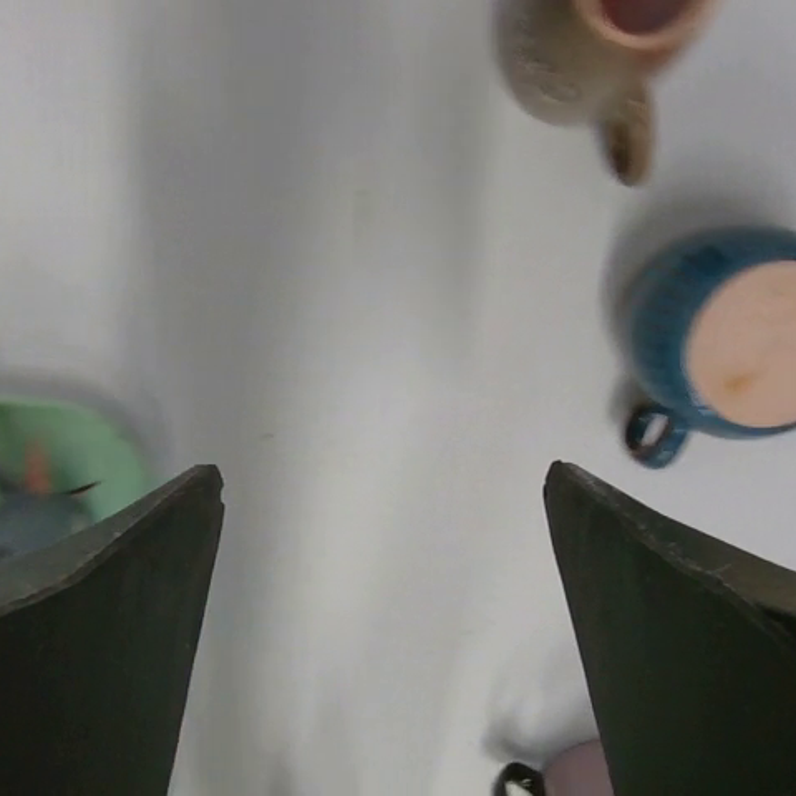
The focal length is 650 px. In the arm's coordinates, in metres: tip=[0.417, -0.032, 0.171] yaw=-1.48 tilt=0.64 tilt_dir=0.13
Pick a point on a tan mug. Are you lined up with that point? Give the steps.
Tan mug: pixel (581, 58)
Going straight down, the gripper lands at: (397, 354)
Gap right in the image ≈ 0.062 m
Gap up in the image ≈ 0.109 m
Image right, in the arm's axes = (cos(yaw), sin(yaw)) = (cos(-1.48), sin(-1.48)) = (0.091, -0.996)
Image up, in the arm's axes = (-sin(yaw), cos(yaw)) = (0.996, 0.091)
Move = gap right × image right + gap up × image up = 0.062 × (0.091, -0.996) + 0.109 × (0.996, 0.091) = (0.114, -0.052) m
New position = tip + move = (0.417, -0.032) + (0.114, -0.052) = (0.531, -0.084) m
Distance to move = √(0.114² + (-0.052)²) = 0.125 m
Lined up (within 0.02 m)? 0.125 ≥ 0.02, so no
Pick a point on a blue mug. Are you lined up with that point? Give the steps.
Blue mug: pixel (684, 281)
Going straight down, the gripper lands at: (397, 354)
Gap right in the image ≈ 0.112 m
Gap up in the image ≈ 0.036 m
Image right, in the arm's axes = (cos(yaw), sin(yaw)) = (cos(-1.48), sin(-1.48)) = (0.091, -0.996)
Image up, in the arm's axes = (-sin(yaw), cos(yaw)) = (0.996, 0.091)
Move = gap right × image right + gap up × image up = 0.112 × (0.091, -0.996) + 0.036 × (0.996, 0.091) = (0.046, -0.108) m
New position = tip + move = (0.417, -0.032) + (0.046, -0.108) = (0.463, -0.140) m
Distance to move = √(0.046² + (-0.108)²) = 0.117 m
Lined up (within 0.02 m)? 0.117 ≥ 0.02, so no
